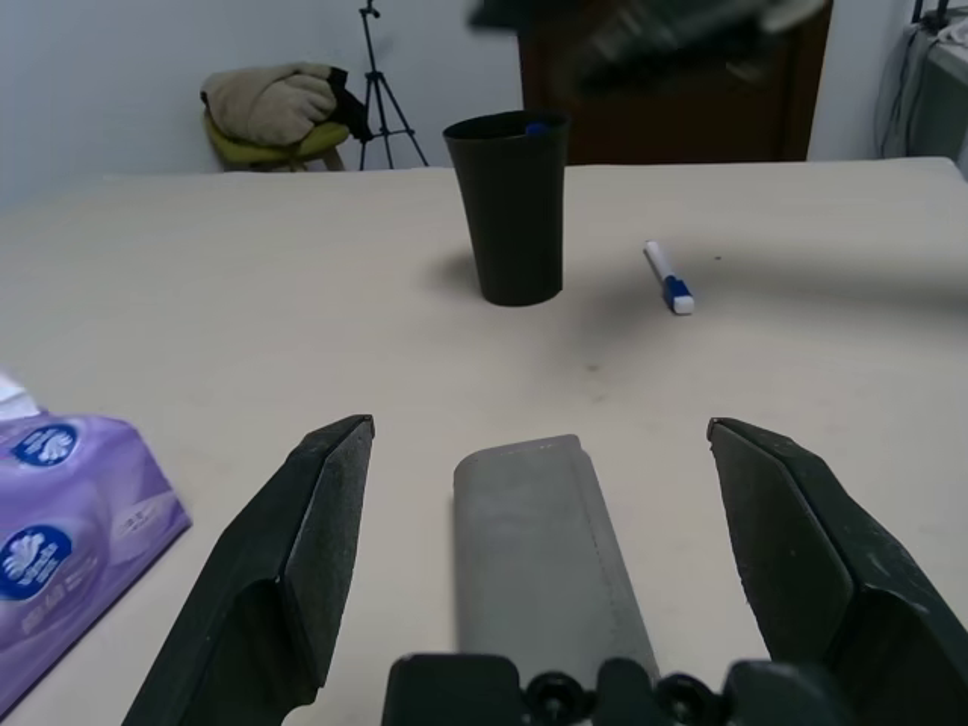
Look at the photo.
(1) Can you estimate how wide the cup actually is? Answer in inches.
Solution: 2.5 in
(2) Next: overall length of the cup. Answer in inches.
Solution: 5.2 in
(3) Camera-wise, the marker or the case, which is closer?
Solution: the case
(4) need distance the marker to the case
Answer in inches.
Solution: 10.3 in
